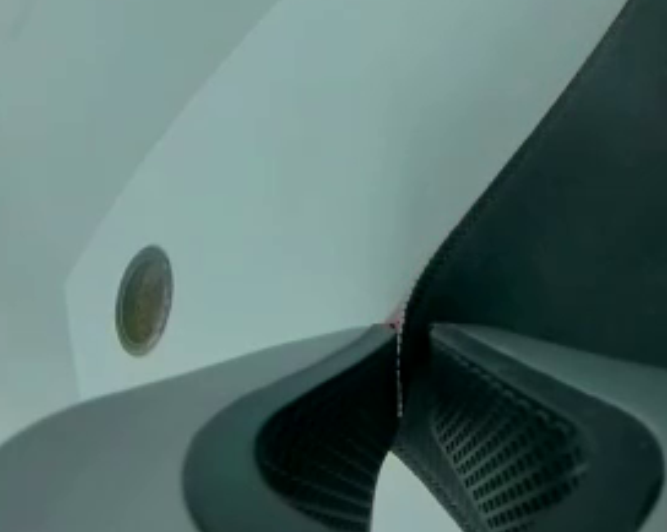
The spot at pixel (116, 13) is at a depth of 27.8 cm.
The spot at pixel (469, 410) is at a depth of 9.9 cm.
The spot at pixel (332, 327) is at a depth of 15.5 cm.
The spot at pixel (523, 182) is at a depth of 11.6 cm.
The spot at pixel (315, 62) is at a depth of 19.4 cm.
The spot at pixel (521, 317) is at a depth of 11.9 cm.
